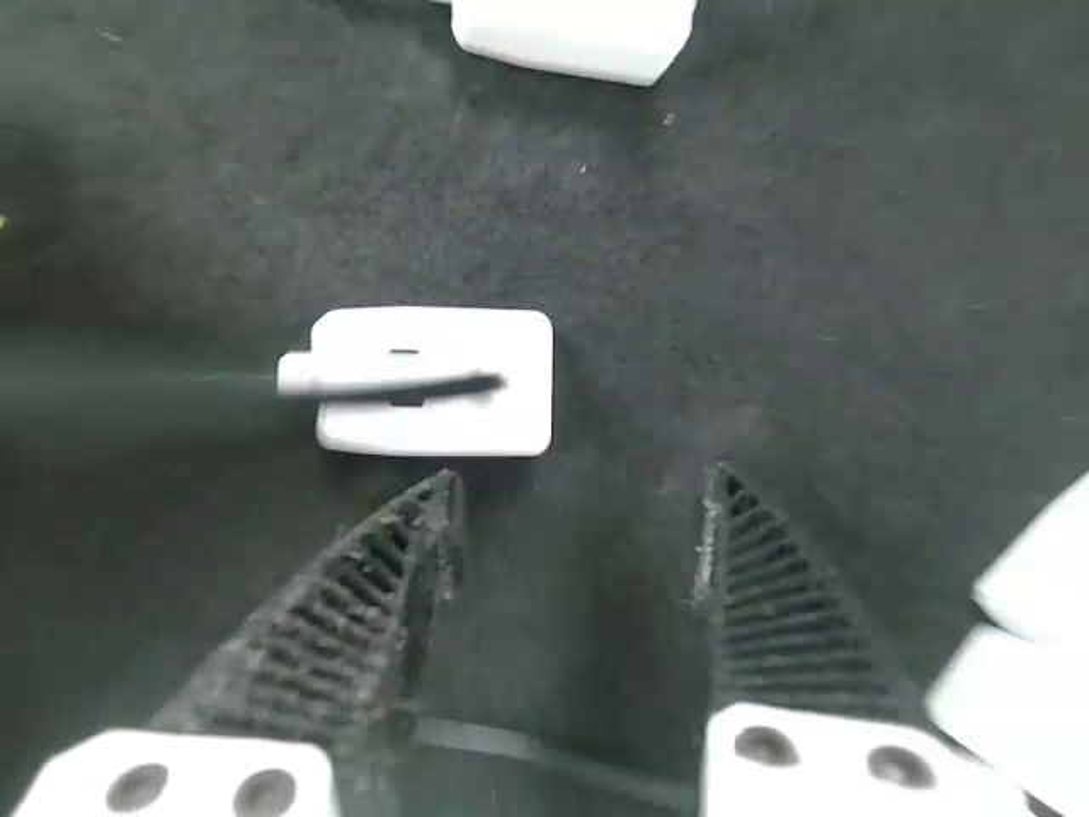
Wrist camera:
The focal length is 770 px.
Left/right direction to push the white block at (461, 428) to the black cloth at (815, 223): right.
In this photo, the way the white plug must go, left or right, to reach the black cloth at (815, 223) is right.
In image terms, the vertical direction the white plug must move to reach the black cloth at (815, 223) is up.
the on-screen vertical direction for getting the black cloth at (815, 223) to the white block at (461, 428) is down
